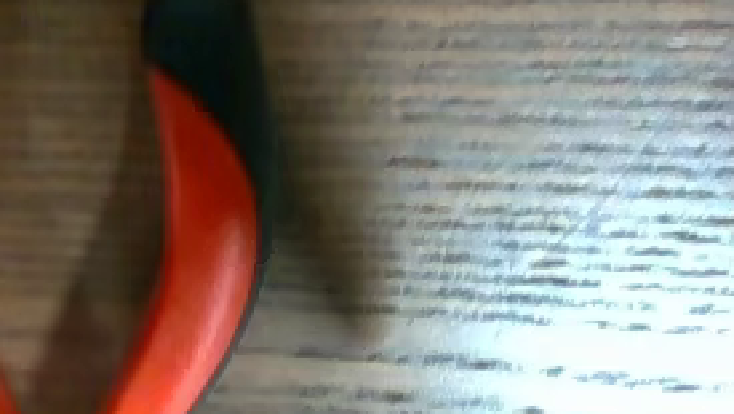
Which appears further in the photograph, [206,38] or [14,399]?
[14,399]

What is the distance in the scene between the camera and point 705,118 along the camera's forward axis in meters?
0.104

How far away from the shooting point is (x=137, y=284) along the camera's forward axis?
10.5 cm

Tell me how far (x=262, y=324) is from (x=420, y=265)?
2.1 cm

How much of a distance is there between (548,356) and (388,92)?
42mm

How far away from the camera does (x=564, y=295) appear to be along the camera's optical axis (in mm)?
112

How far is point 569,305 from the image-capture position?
0.113 m

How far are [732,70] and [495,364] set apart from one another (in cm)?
4.4

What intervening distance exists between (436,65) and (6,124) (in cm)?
4.8

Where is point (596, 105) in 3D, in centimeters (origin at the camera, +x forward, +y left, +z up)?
(10.1, -2.4, 1.1)

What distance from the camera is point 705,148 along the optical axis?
105mm

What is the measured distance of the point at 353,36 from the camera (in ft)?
0.307

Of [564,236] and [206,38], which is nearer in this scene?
[206,38]

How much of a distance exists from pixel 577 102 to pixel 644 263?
23mm

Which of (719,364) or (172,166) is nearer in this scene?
(172,166)

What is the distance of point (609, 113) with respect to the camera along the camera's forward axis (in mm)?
101

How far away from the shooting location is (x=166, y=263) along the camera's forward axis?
0.091 meters

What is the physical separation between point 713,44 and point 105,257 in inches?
2.82

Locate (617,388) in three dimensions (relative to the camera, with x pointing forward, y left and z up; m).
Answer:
(0.120, -0.031, -0.023)

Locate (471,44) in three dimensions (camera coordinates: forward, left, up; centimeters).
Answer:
(9.6, -1.1, 1.7)

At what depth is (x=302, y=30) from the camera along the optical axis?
0.092m
